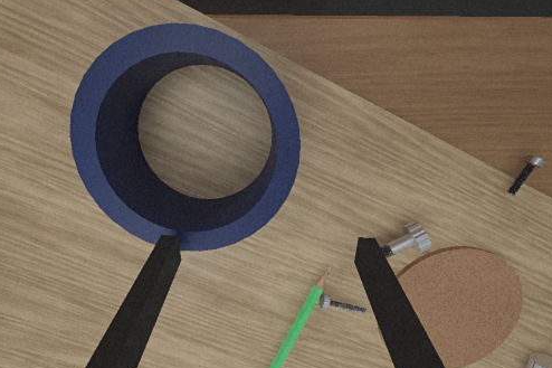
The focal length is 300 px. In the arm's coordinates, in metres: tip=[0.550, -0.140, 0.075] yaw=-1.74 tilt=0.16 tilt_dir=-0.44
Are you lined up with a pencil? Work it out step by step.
Pencil: at (294, 332)
Going straight down, the gripper lands at: (264, 204)
Offset right in the picture ≈ 0.022 m
Offset up in the picture ≈ -0.091 m
Picture right, in the arm's axes = (cos(yaw), sin(yaw)) = (cos(-1.74), sin(-1.74)) = (-0.168, -0.986)
Picture up, in the arm's axes = (-sin(yaw), cos(yaw)) = (0.986, -0.168)
Move = offset right × picture right + offset up × picture up = 0.022 × (-0.168, -0.986) + (-0.091) × (0.986, -0.168) = (-0.093, -0.006) m
Goal = tip + move = (0.550, -0.140) + (-0.093, -0.006) = (0.457, -0.146) m
Distance to move = √((-0.093)² + (-0.006)²) = 0.093 m
Lined up (within 0.02 m)? 0.093 ≥ 0.02, so no
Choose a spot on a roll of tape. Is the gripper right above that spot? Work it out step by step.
Roll of tape: at (123, 157)
Going straight down, the gripper lands at: (264, 204)
Offset right in the picture ≈ -0.071 m
Offset up in the picture ≈ 0.034 m
Picture right, in the arm's axes = (cos(yaw), sin(yaw)) = (cos(-1.74), sin(-1.74)) = (-0.168, -0.986)
Picture up, in the arm's axes = (-sin(yaw), cos(yaw)) = (0.986, -0.168)
Move = offset right × picture right + offset up × picture up = -0.071 × (-0.168, -0.986) + 0.034 × (0.986, -0.168) = (0.045, 0.064) m
Goal = tip + move = (0.550, -0.140) + (0.045, 0.064) = (0.595, -0.076) m
Distance to move = √(0.045² + 0.064²) = 0.078 m
Lined up (within 0.02 m)? 0.078 ≥ 0.02, so no
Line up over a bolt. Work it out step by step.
Bolt: at (326, 301)
Going straight down, the gripper lands at: (264, 204)
Offset right in the picture ≈ 0.042 m
Offset up in the picture ≈ -0.065 m
Picture right, in the arm's axes = (cos(yaw), sin(yaw)) = (cos(-1.74), sin(-1.74)) = (-0.168, -0.986)
Picture up, in the arm's axes = (-sin(yaw), cos(yaw)) = (0.986, -0.168)
Move = offset right × picture right + offset up × picture up = 0.042 × (-0.168, -0.986) + (-0.065) × (0.986, -0.168) = (-0.071, -0.030) m
Goal = tip + move = (0.550, -0.140) + (-0.071, -0.030) = (0.479, -0.170) m
Distance to move = √((-0.071)² + (-0.030)²) = 0.077 m
Lined up before moving (within 0.02 m)? 0.077 ≥ 0.02, so no
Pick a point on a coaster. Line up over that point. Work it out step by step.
Coaster: at (463, 301)
Going straight down, the gripper lands at: (264, 204)
Offset right in the picture ≈ 0.139 m
Offset up in the picture ≈ -0.070 m
Picture right, in the arm's axes = (cos(yaw), sin(yaw)) = (cos(-1.74), sin(-1.74)) = (-0.168, -0.986)
Picture up, in the arm's axes = (-sin(yaw), cos(yaw)) = (0.986, -0.168)
Move = offset right × picture right + offset up × picture up = 0.139 × (-0.168, -0.986) + (-0.070) × (0.986, -0.168) = (-0.092, -0.125) m
Goal = tip + move = (0.550, -0.140) + (-0.092, -0.125) = (0.458, -0.265) m
Distance to move = √((-0.092)² + (-0.125)²) = 0.155 m
Lined up before moving (within 0.02 m)? 0.155 ≥ 0.02, so no
